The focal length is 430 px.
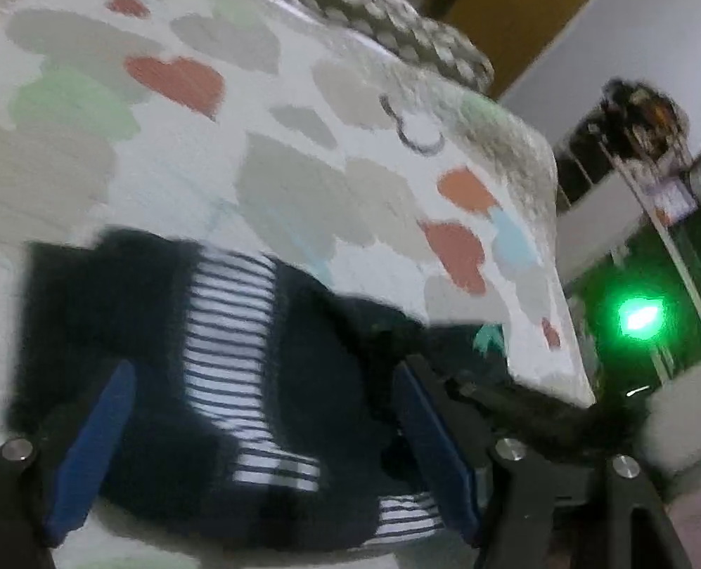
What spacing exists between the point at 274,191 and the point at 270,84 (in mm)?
160

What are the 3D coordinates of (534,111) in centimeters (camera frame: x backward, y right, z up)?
(-279.2, 140.8, 120.6)

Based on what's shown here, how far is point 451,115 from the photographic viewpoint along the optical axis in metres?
0.613

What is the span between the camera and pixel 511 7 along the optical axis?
2.341 meters

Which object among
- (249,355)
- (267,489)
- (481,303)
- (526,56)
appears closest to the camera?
(267,489)

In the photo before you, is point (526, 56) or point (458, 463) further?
point (526, 56)

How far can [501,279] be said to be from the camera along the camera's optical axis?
45.3cm

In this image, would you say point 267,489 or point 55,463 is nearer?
point 55,463

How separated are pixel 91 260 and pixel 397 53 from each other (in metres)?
0.691

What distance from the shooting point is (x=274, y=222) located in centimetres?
28.8

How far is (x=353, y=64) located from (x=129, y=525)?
1.930ft

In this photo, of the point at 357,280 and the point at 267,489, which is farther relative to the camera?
the point at 357,280

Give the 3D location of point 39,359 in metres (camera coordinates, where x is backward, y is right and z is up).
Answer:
(-0.147, -0.129, -0.036)

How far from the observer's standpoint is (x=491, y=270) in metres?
0.450

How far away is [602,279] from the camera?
1.604m

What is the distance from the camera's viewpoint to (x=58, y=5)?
10.33 inches

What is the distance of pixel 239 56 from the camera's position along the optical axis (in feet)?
1.266

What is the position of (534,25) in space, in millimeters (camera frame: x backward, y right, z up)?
(-2478, 1408, 1754)

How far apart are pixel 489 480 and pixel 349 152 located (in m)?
0.364

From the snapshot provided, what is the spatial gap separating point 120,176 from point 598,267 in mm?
1807

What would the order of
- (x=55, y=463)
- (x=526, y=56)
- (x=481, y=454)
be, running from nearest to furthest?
(x=55, y=463) → (x=481, y=454) → (x=526, y=56)

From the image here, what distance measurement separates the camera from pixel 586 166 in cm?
200.0

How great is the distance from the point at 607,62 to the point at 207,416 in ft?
10.646
